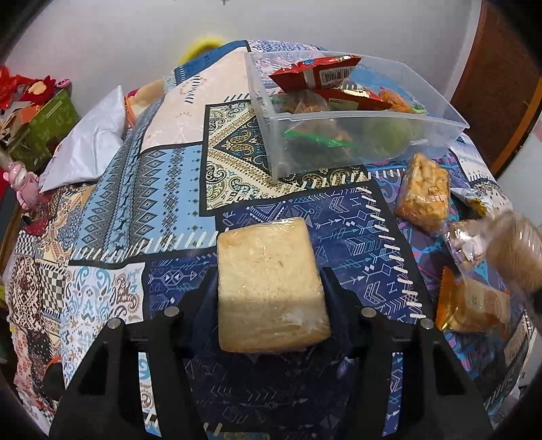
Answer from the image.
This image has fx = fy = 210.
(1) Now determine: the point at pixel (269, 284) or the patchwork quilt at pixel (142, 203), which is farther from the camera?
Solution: The patchwork quilt.
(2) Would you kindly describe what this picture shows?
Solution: A gripper with two dark fingers reaches toward a pale, plastic-wrapped block on a patterned patchwork cloth, with a clear bin of packaged items behind it and more wrapped items to the right.
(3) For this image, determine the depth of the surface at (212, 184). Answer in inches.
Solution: Approx. 7.6 inches.
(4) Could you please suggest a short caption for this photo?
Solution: Wrapped items on a patterned cloth
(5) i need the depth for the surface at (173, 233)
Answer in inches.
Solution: Approx. 6.5 inches.
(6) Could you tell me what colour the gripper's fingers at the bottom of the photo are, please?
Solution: Black or dark grey
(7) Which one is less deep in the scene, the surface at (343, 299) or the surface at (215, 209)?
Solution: The surface at (343, 299).
